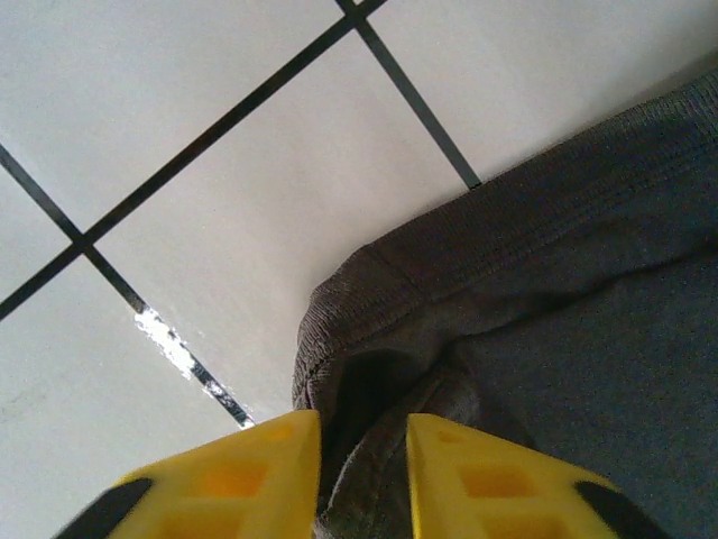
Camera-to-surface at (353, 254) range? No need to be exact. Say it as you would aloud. five inches
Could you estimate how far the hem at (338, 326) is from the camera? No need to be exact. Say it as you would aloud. four inches
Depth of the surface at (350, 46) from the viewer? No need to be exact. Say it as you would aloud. five inches
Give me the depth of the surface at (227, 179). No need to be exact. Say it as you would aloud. five inches
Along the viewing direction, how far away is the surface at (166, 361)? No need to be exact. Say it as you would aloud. five inches
